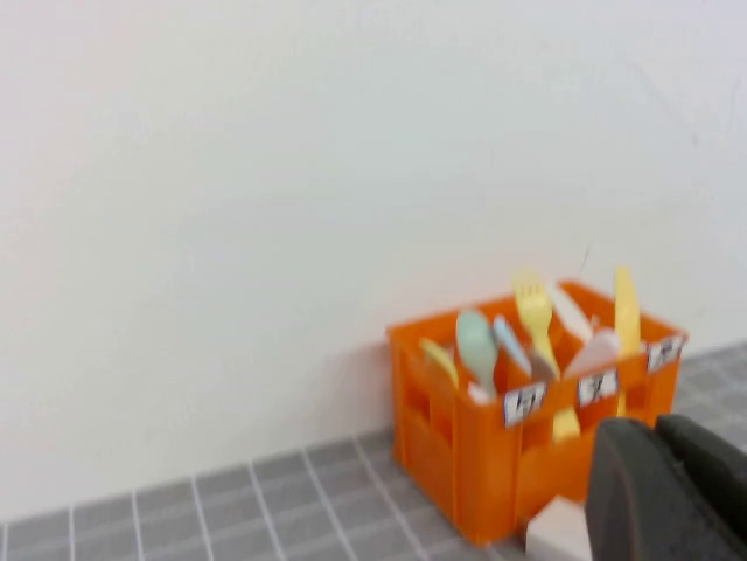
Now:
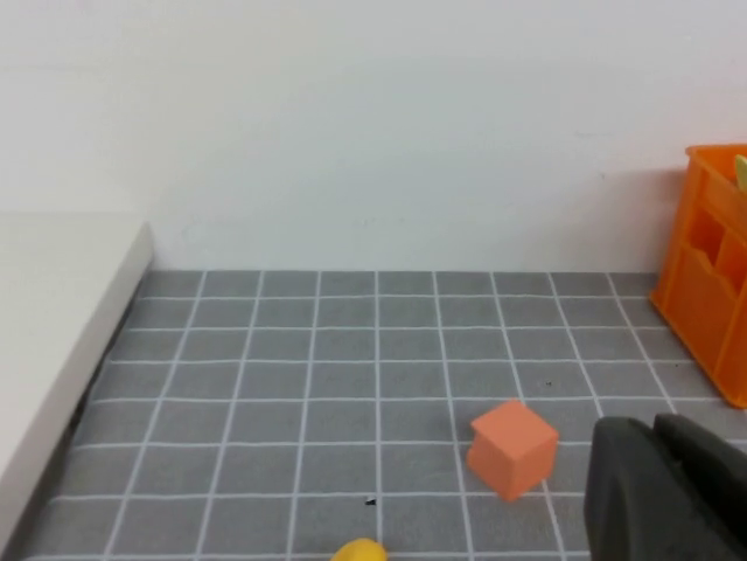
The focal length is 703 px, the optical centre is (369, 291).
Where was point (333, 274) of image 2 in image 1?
[86, 506]
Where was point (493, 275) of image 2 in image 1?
[251, 463]
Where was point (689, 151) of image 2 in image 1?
[388, 332]
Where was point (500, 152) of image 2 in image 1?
[231, 354]
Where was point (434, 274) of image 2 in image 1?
[194, 476]
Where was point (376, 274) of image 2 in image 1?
[133, 493]
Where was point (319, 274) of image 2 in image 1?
[71, 510]
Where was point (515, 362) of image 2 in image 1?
[284, 554]
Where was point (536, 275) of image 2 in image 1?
[292, 453]
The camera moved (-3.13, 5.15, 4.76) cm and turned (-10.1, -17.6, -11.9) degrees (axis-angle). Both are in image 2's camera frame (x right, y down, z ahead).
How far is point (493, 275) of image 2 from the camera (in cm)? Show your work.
In image 1: (251, 463)
Lens distortion: small
Without the rotation = (251, 463) rotated by (10.1, 17.6, 11.9) degrees = (449, 330)
Shift in y = 330 − 275 = 55 px
Pixels from centre = 330 − 291 = 39 px
Depth = (focal length × move down − pixels from centre × move ahead) / shift = (703 × 5.15 − 39 × 4.76) / 55 = (3620.45 − 185.64) / 55 = 3434.81 / 55 = 62.5 cm
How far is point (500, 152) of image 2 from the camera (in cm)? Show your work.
In image 1: (231, 354)
Lens distortion: small
Without the rotation = (231, 354) rotated by (10.1, 17.6, 11.9) degrees = (451, 223)
Shift in y = 223 − 152 = 71 px
Pixels from centre = 223 − 291 = -68 px
Depth = (focal length × move down − pixels from centre × move ahead) / shift = (703 × 5.15 − (-68) × 4.76) / 71 = (3620.45 − (-323.68)) / 71 = 3944.13 / 71 = 55.6 cm
